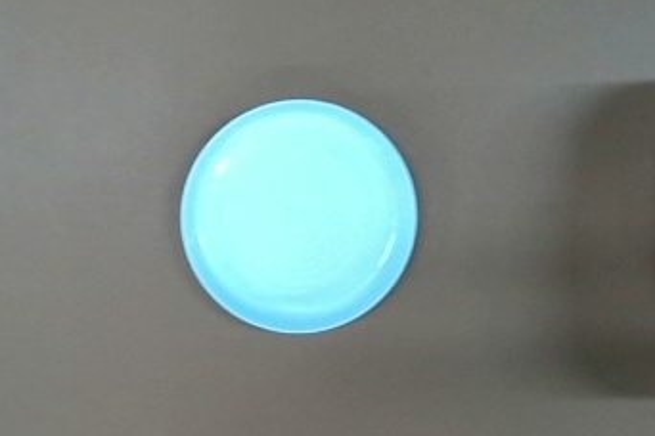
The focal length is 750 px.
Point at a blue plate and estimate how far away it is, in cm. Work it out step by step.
Location: (299, 197)
Endpoints: (180, 216), (416, 216)
Apparent span = 416 - 180 = 236 px
True span ≈ 18.7 cm
Depth = focal length × true span / apparent span = 750 × 18.7 / 236 = 59.4 cm
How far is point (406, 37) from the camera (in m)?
0.589
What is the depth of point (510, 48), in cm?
58.7
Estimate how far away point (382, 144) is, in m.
0.583
